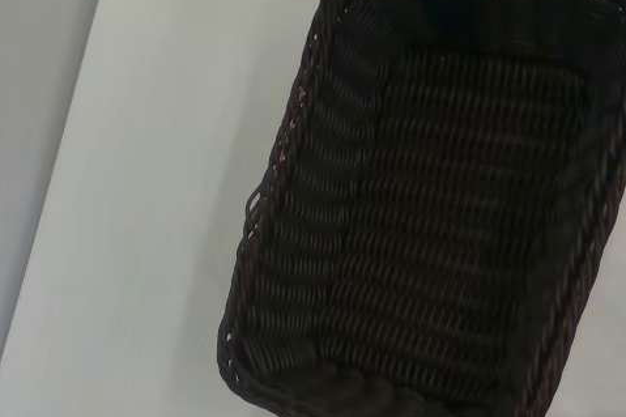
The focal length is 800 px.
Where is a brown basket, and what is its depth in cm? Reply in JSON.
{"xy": [434, 205], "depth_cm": 57.7}
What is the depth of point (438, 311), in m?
0.565
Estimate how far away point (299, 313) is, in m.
0.576
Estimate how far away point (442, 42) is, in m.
0.589
